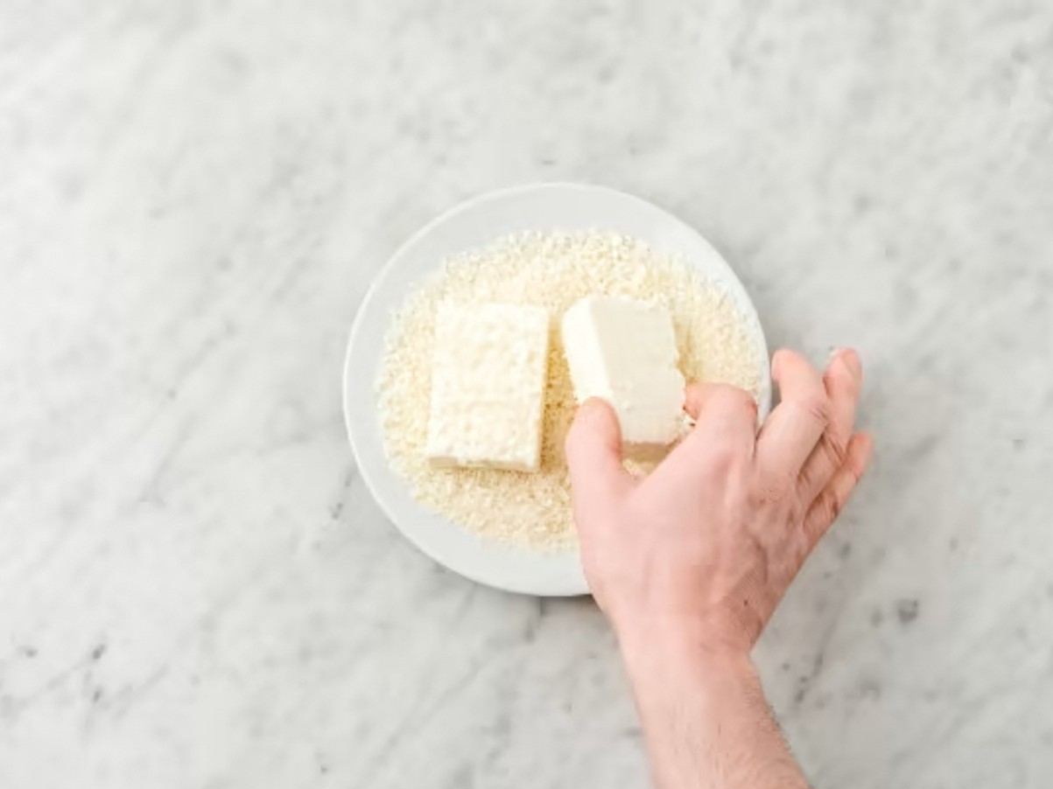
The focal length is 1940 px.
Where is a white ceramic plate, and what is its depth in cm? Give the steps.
Location: (420, 265)
Edge pixels: (405, 535), (586, 187)
Apparent size = sqrt((586 - 405)^2 + (535 - 187)^2) = 392 px
True size ≈ 19.1 cm
Distance = focal length * true size / apparent size = 1940 * 19.1 / 392 = 94.5 cm
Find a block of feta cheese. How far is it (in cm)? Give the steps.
Location: (488, 386)
Edge pixels: (480, 466), (495, 303)
Apparent size = sqrt((495 - 480)^2 + (466 - 303)^2) = 164 px
True size ≈ 7.8 cm
Distance = focal length * true size / apparent size = 1940 * 7.8 / 164 = 92.3 cm
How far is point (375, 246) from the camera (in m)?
0.99
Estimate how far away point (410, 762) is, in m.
0.95
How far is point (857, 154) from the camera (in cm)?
102.4
